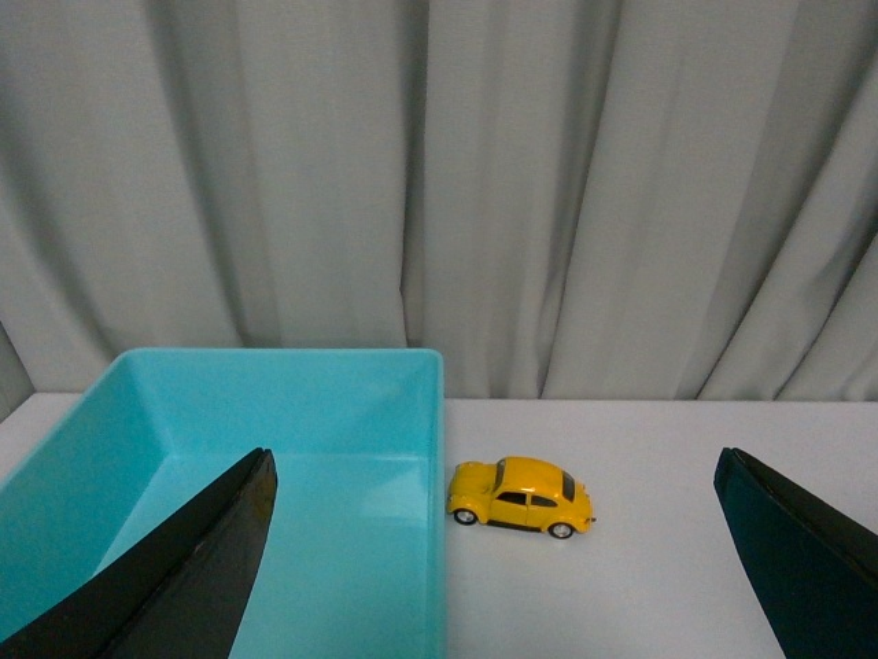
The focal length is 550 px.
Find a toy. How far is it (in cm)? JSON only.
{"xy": [516, 493], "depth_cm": 38.6}
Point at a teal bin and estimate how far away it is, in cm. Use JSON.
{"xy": [349, 419], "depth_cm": 44.1}
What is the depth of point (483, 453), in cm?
46.6
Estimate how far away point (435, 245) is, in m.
0.432
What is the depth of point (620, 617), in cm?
34.7
